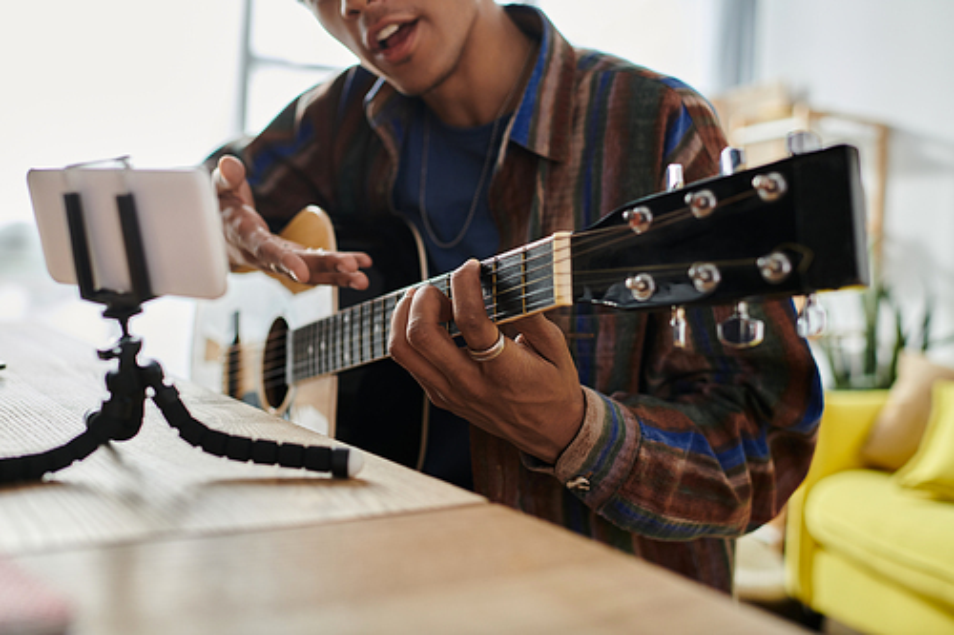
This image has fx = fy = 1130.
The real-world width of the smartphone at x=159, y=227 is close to 8.0cm.
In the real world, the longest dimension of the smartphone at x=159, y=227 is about 12.6cm.
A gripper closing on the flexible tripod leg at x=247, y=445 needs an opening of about 1.5cm.
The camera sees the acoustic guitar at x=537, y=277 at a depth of 86.4cm.
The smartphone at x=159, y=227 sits 71.3cm from the camera.
